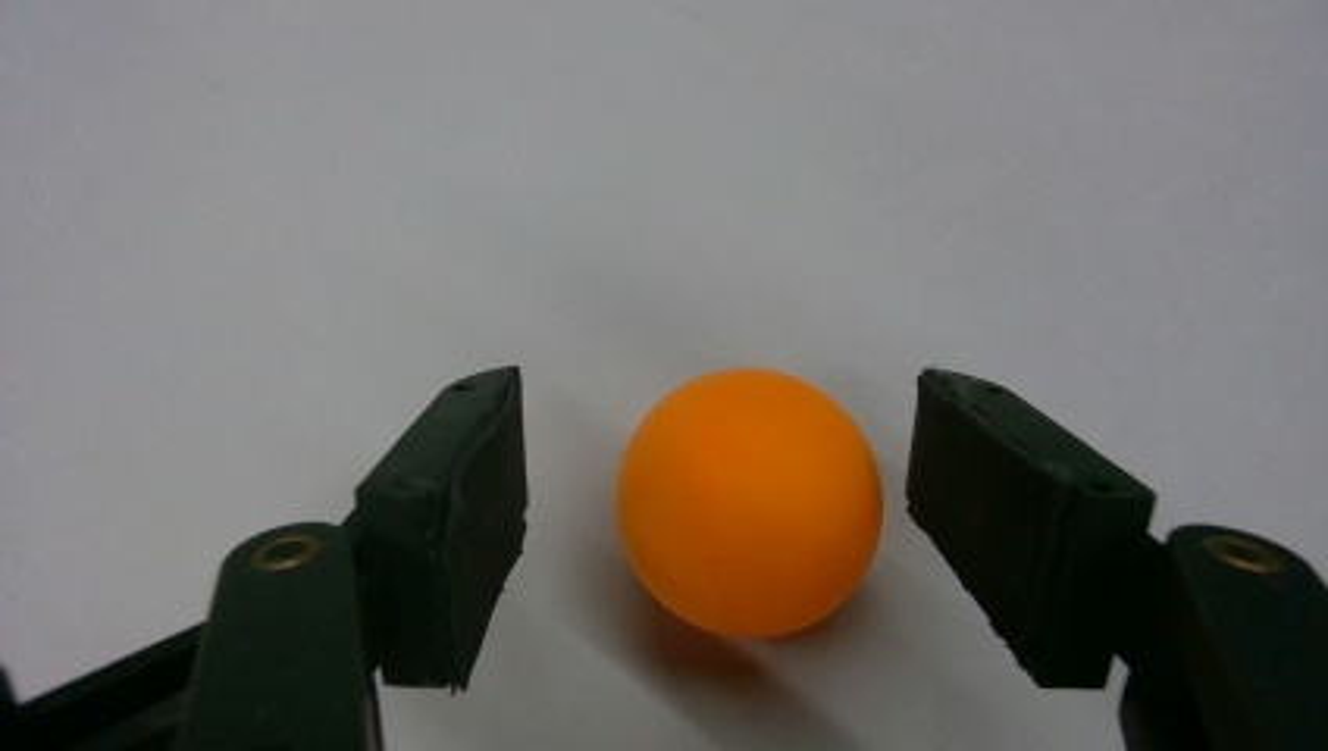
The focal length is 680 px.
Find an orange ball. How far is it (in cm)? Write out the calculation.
Pixel: (750, 502)
Edges: (750, 370), (750, 636)
Size in the image = 636 − 370 = 266 px
Physical size ≈ 3.7 cm
Distance = focal length × physical size ÷ size in the image = 680 × 3.7 ÷ 266 = 9.5 cm
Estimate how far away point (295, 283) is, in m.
0.14
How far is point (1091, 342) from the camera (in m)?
0.14
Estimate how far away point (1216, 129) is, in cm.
17.2
